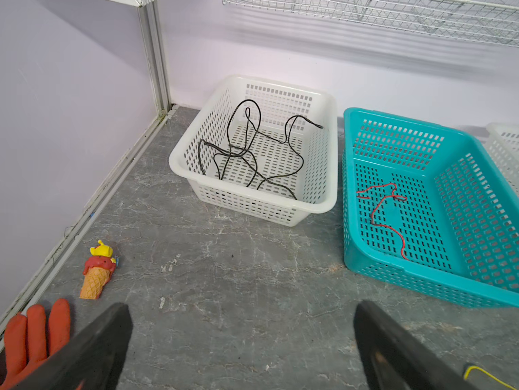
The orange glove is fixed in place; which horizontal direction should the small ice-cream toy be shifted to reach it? left
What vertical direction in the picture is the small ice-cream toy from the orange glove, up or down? up
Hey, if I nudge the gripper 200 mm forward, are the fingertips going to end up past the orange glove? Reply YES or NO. YES
